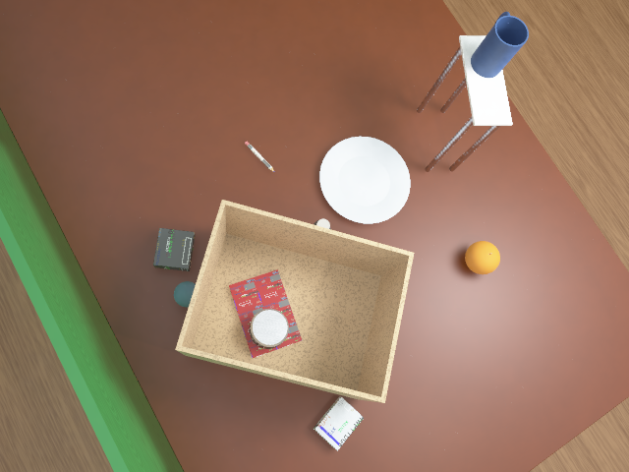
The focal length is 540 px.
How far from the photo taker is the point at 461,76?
4.890ft

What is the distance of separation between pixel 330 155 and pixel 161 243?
0.461 meters

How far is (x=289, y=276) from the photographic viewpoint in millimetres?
1274

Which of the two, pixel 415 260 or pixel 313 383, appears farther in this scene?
pixel 415 260

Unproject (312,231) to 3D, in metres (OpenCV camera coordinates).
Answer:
(-0.005, -0.009, 1.103)

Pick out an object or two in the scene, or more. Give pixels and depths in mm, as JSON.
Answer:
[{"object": "box", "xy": [174, 250], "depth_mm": 1224}, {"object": "ball", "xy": [184, 293], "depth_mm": 1177}, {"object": "plate", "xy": [365, 180], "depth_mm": 1364}]

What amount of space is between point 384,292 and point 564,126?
144.8 centimetres

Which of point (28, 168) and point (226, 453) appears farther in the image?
point (28, 168)

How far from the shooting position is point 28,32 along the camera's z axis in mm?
1340

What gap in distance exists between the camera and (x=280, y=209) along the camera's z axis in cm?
131.6

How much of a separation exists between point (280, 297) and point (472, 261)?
0.463 m

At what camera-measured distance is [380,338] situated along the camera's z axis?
1.144 m

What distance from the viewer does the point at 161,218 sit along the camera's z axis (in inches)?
49.95

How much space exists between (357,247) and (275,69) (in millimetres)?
569

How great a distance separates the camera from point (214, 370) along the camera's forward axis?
119.9cm

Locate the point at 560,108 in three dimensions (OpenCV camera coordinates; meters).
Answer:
(1.018, -0.526, 2.249)

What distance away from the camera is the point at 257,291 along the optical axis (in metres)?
1.244

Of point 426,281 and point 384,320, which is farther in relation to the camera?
point 426,281
